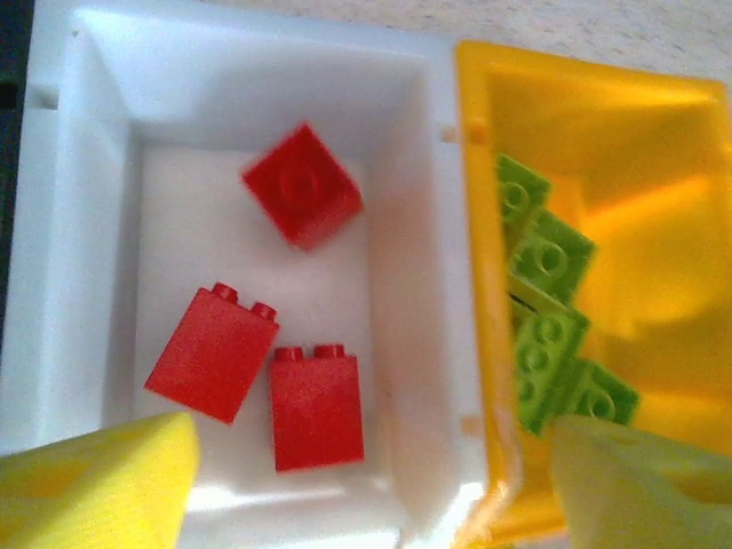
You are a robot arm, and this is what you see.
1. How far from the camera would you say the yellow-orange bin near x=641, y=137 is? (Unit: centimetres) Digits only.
19.7
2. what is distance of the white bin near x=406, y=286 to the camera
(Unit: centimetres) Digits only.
16.0
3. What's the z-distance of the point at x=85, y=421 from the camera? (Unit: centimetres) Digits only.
12.5
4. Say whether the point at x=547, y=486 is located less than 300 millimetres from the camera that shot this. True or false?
True.
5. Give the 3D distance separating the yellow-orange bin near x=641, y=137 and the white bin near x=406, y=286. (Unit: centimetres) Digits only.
13.2
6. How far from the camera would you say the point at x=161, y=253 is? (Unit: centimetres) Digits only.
18.4
